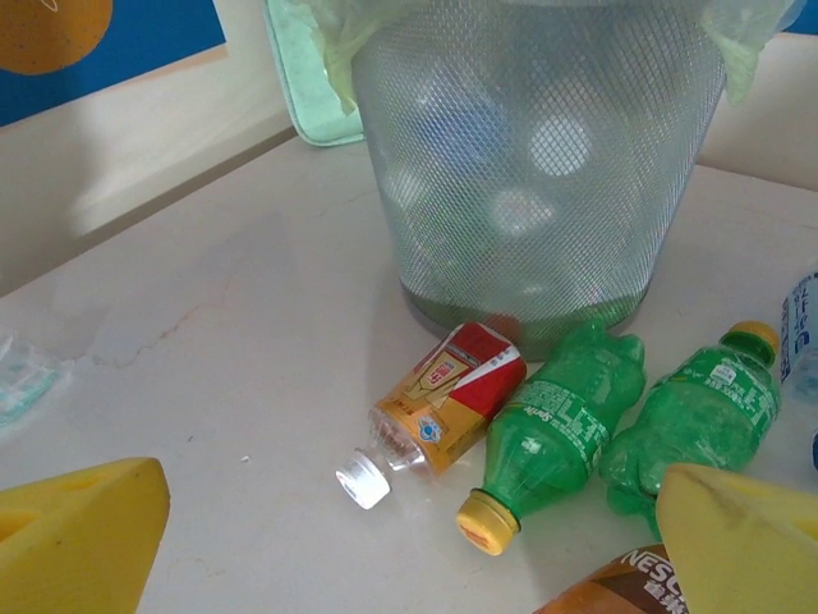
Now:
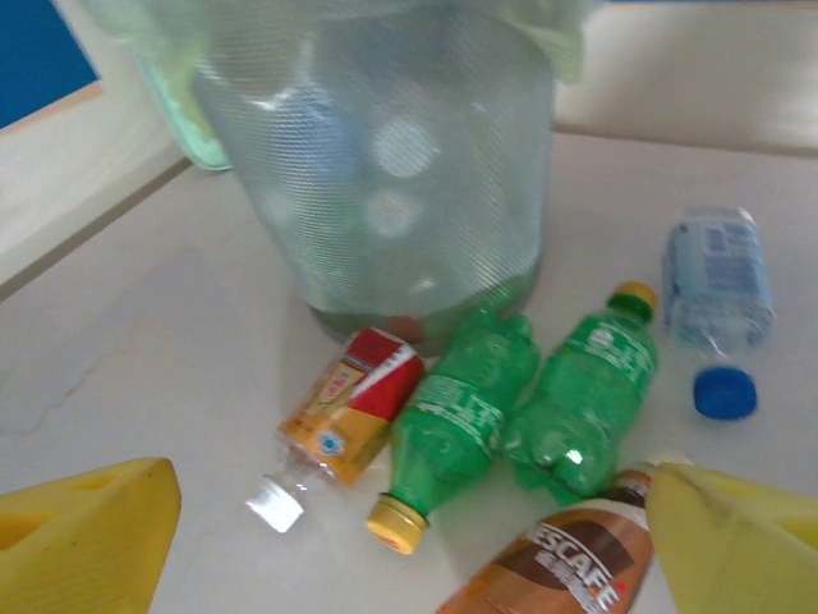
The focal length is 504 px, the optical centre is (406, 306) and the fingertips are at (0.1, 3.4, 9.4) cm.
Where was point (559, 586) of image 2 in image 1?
out of view
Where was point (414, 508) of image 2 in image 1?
[509, 509]
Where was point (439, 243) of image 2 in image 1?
[562, 250]
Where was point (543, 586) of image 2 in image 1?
out of view
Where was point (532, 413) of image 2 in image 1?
[639, 437]
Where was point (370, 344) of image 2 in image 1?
[476, 339]
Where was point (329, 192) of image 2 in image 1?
[465, 179]
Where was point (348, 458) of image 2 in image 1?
[443, 448]
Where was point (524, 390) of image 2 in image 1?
[627, 413]
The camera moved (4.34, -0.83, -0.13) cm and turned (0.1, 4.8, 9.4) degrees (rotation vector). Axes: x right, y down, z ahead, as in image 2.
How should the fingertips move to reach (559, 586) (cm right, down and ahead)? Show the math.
Match in image 1: out of view, so can't triangulate
Estimated depth ≈ 21.3 cm
Right of the camera ≈ 6.5 cm
Down from the camera ≈ 12.0 cm
Offset = (right, down, depth) − fingertips = (6.5, 12.0, 21.3) − (0.1, 3.4, 9.4) = (6.4, 8.6, 11.9) cm
Is that point where the fingertips would close? no
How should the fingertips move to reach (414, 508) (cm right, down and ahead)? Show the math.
Match in image 1: (509, 509)
Lens distortion: small
With the camera's turn undone = (509, 509) rotated by (-0.1, -4.8, -9.4) degrees = (497, 491)
Shift in x = 497 − 414 = 83 px
Pixels from centre = 497 − 406 = 91 px
Depth = (focal length × move right − pixels from centre × move ahead) ÷ shift = (504 × 4.34 − 91 × (-0.13)) ÷ 83 = (2187.36 − (-11.83)) ÷ 83 = 2199.19 ÷ 83 = 26.5 cm
Right of the camera = (x − centre x) × depth ÷ focal length = (414 − 406) × 26.5 ÷ 504 = 0.4 cm
Down from the camera = (y − centre y) × depth ÷ focal length = (508 − 306) × 26.5 ÷ 504 = 10.6 cm
Offset = (right, down, depth) − fingertips = (0.4, 10.6, 26.5) − (0.1, 3.4, 9.4) = (0.3, 7.2, 17.1) cm
Is that point where the fingertips would close? no
